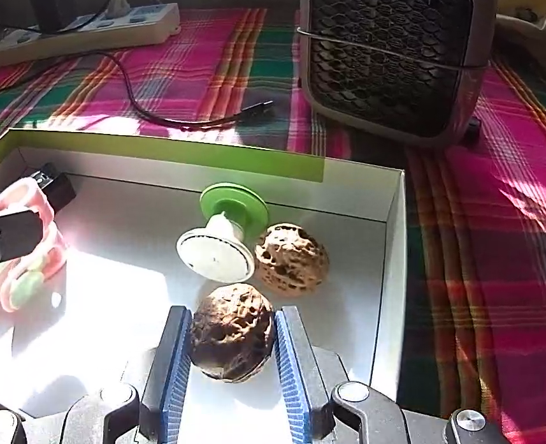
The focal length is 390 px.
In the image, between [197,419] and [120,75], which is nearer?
[197,419]

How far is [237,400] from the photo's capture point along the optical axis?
13.9 centimetres

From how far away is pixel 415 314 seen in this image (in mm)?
165

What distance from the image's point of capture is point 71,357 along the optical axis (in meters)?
0.147

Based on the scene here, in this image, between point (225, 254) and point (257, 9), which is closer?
point (225, 254)

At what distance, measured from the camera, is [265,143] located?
243 mm

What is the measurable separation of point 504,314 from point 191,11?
1.582ft

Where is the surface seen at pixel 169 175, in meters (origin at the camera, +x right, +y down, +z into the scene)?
(-0.056, -0.025, 0.208)

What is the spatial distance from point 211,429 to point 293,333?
6.1 centimetres

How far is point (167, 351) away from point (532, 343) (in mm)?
163

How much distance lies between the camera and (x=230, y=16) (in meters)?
0.432

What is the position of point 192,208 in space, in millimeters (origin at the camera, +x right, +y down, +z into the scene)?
(-43, -7, 205)

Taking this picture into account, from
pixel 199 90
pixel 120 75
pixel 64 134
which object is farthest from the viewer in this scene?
pixel 120 75

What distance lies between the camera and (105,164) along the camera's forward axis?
21.3 cm

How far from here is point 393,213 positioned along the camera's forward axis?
17.8 centimetres

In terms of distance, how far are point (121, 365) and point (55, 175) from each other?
0.390 ft

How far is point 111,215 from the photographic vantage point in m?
0.203

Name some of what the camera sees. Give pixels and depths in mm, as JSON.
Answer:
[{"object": "walnut", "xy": [232, 331], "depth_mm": 106}, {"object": "green-white spool", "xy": [223, 235], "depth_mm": 153}]
